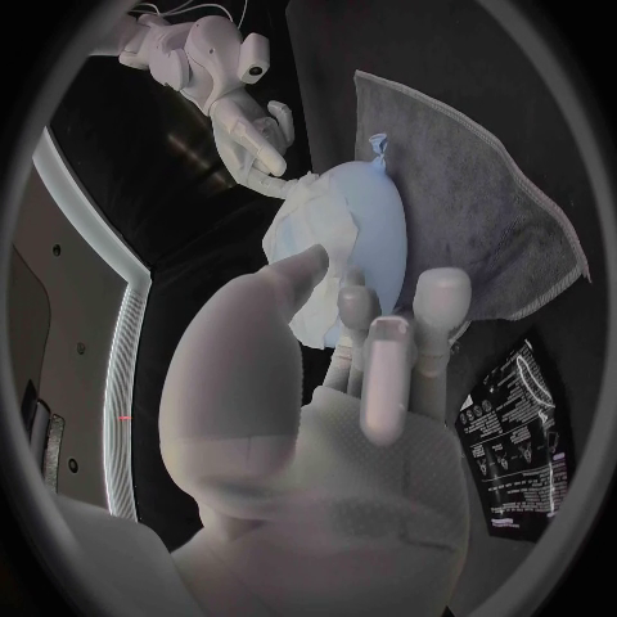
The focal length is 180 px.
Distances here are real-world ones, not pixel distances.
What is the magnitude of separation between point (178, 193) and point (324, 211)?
1202 mm

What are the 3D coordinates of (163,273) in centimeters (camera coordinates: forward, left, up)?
(105.3, 113.8, 22.5)

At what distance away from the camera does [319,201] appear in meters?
0.147

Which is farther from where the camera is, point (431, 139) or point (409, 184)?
point (409, 184)

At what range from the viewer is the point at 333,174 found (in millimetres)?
147

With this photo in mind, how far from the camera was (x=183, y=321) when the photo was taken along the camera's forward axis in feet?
2.914

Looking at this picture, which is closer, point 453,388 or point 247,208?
point 453,388

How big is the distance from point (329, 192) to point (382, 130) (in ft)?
0.372

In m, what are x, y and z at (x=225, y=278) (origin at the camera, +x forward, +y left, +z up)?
(0.925, 0.490, 0.143)

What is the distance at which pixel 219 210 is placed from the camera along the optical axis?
1.001m

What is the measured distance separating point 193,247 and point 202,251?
116 mm

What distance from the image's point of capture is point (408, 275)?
0.211m

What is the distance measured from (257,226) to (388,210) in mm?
1011

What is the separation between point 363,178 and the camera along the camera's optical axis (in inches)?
5.46

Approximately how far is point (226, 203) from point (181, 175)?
333mm

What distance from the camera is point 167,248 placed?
3.398 ft

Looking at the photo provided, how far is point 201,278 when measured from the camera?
964 millimetres

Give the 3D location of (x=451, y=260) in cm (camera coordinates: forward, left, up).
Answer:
(13.0, -13.2, 3.7)

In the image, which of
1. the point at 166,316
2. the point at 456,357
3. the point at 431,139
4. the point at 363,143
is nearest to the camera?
the point at 431,139

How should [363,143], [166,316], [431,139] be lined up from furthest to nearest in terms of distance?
[166,316], [363,143], [431,139]

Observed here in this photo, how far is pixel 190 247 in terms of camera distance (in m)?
1.059

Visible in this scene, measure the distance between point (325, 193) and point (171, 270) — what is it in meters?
1.389

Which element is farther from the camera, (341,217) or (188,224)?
(188,224)
